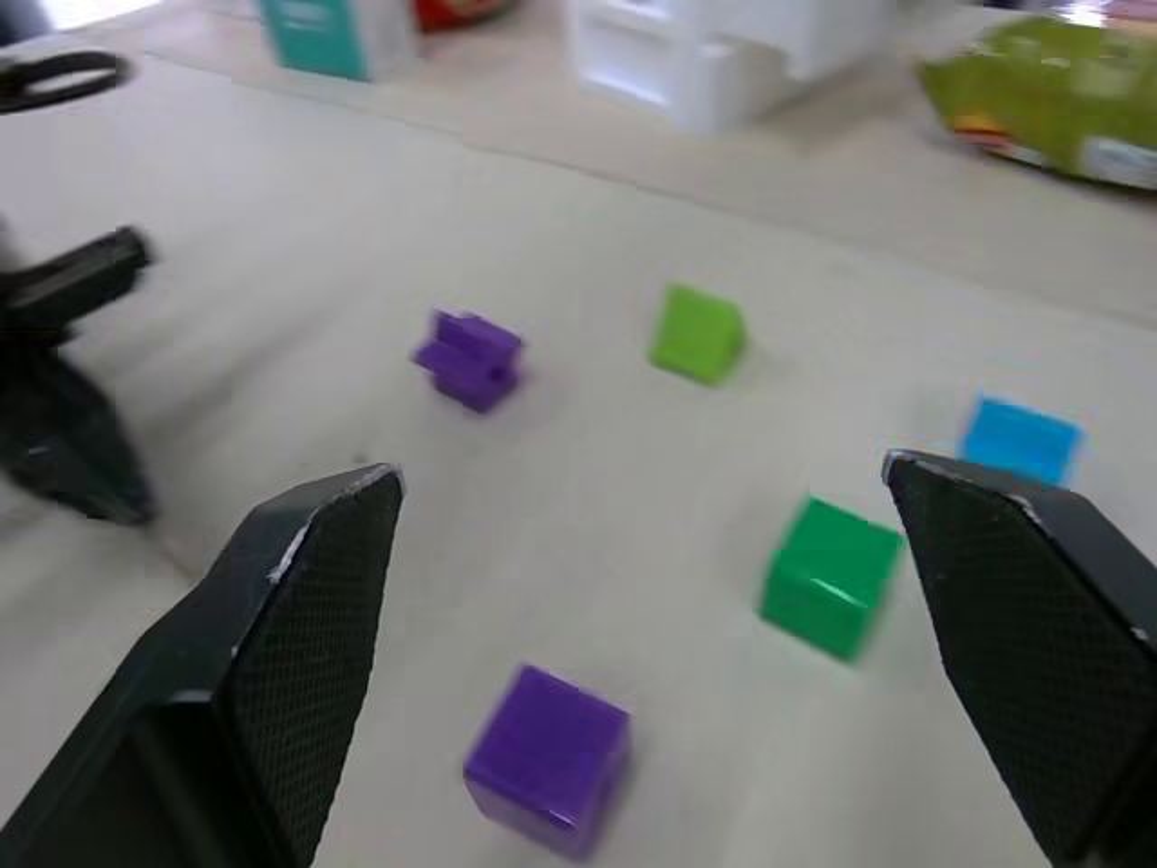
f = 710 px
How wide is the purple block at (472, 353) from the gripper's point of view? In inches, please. About 1.5 inches.
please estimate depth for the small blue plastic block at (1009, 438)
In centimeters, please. About 21.4 centimeters.
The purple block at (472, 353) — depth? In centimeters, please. About 26.5 centimeters.
